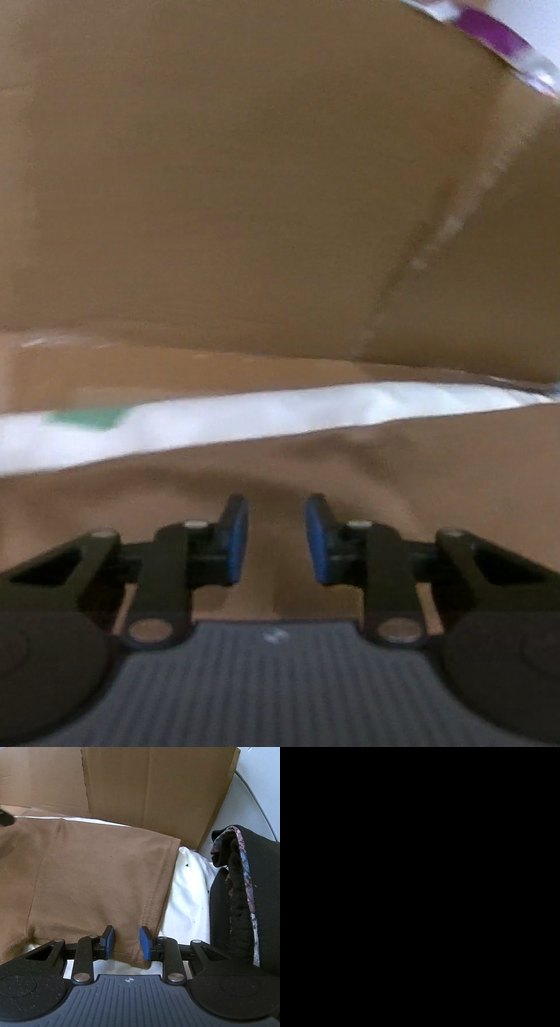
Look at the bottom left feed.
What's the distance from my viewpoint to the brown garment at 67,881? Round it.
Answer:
16 centimeters
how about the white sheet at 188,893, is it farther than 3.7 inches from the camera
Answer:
Yes
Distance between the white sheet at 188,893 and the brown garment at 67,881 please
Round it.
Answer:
14 centimeters
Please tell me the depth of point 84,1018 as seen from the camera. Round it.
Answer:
3 centimeters
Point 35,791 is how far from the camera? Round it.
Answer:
28 centimeters
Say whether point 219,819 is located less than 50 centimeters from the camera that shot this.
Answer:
Yes
